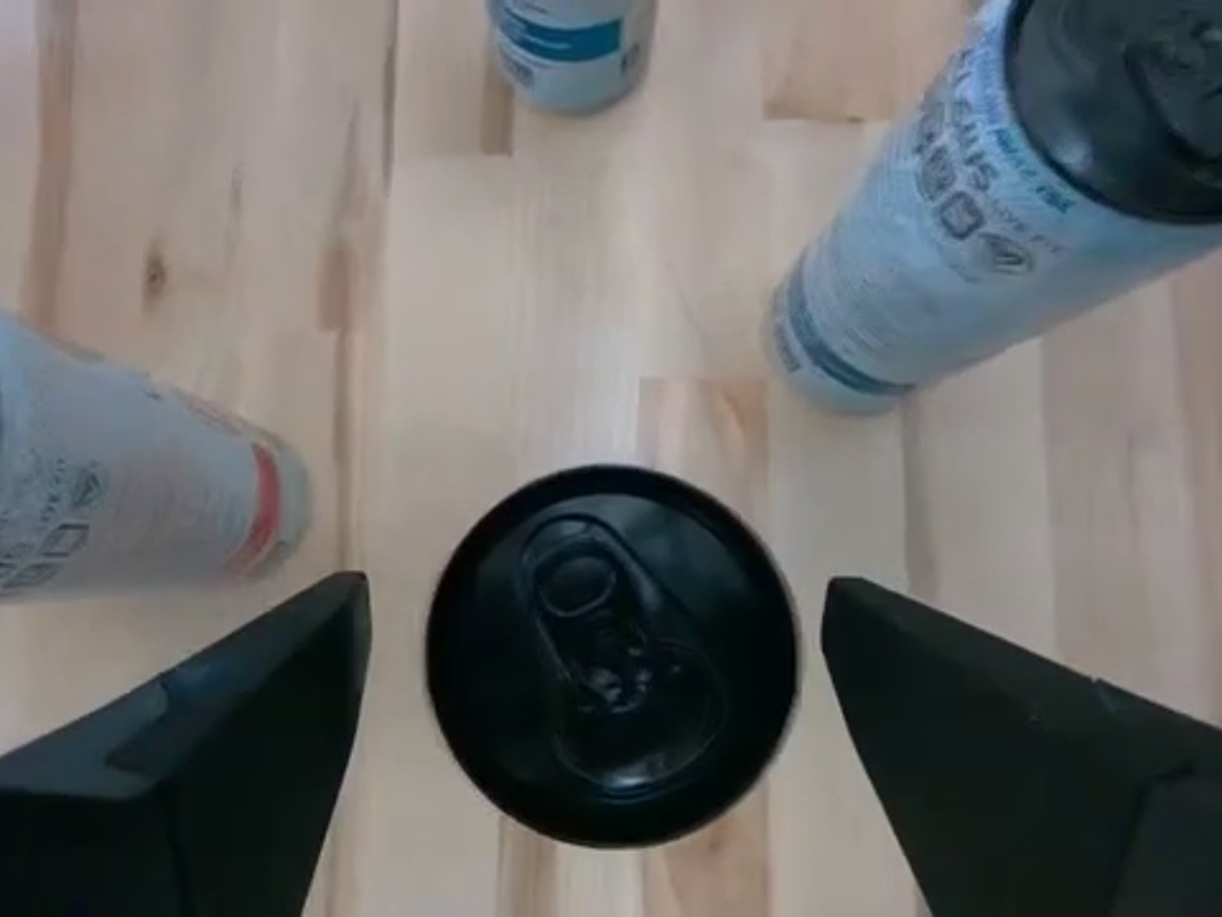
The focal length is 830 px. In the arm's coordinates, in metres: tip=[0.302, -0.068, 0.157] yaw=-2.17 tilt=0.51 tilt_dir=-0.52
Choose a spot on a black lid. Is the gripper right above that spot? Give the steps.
Black lid: pixel (612, 653)
Going straight down, the gripper lands at: (599, 609)
Gap right in the image: about 0.001 m
Gap up in the image: about -0.005 m
Image right, in the arm's axes = (cos(yaw), sin(yaw)) = (cos(-2.17), sin(-2.17)) = (-0.564, -0.826)
Image up, in the arm's axes = (-sin(yaw), cos(yaw)) = (0.826, -0.564)
Move = gap right * image right + gap up * image up = 0.001 * (-0.564, -0.826) + (-0.005) * (0.826, -0.564) = (-0.005, 0.002) m
New position = tip + move = (0.302, -0.068) + (-0.005, 0.002) = (0.297, -0.066) m
Length of the move = sqrt((-0.005)^2 + 0.002^2) = 0.005 m
Lined up (within 0.02 m)? 0.005 < 0.02, so yes
